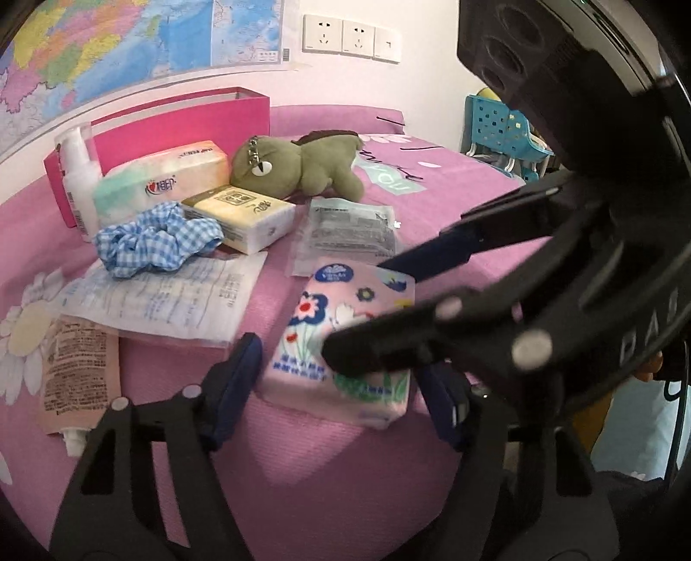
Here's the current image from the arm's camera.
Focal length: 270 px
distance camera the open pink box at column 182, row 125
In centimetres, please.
approximately 22 centimetres

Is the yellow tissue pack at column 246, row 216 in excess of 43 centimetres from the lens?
no

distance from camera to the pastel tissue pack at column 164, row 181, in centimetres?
approximately 19 centimetres

